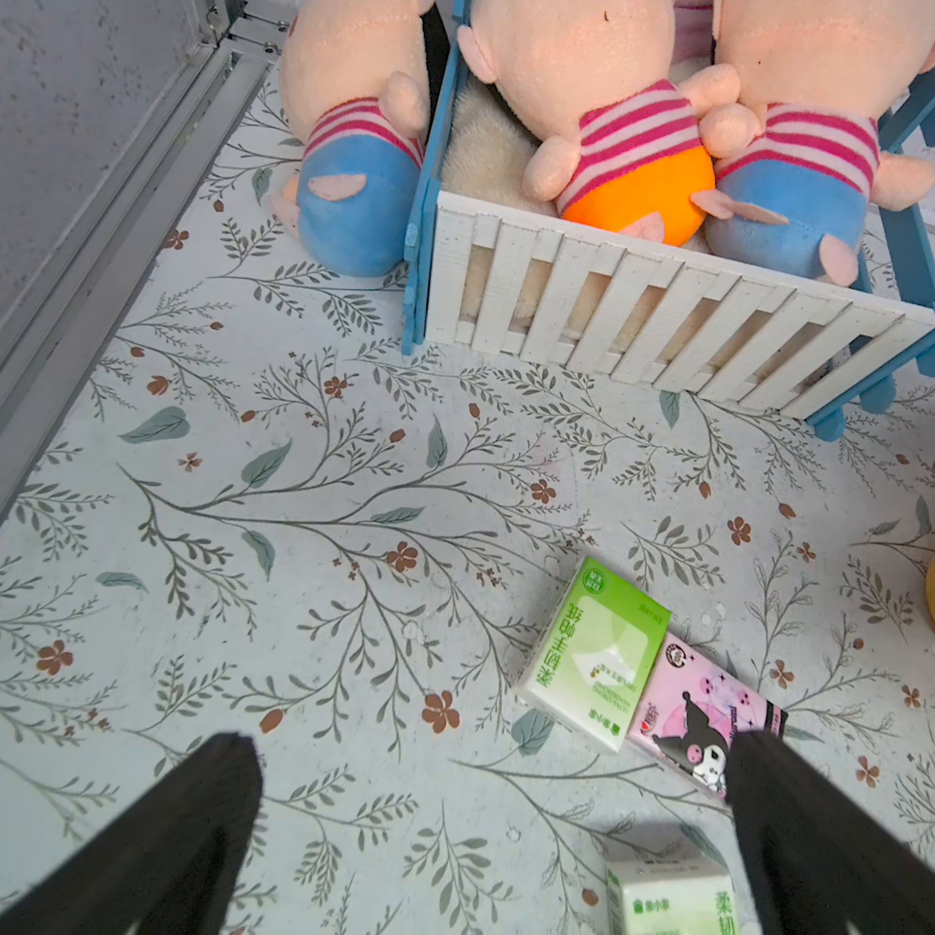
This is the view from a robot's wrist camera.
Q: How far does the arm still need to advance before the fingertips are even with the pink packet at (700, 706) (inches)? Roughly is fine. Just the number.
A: 5
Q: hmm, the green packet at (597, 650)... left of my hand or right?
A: right
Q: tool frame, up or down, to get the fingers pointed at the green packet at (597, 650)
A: down
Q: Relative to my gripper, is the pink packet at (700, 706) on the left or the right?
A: right
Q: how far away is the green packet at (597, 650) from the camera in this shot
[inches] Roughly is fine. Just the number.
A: 10
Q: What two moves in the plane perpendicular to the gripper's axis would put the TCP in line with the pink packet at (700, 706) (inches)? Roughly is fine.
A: right by 4, then down by 5
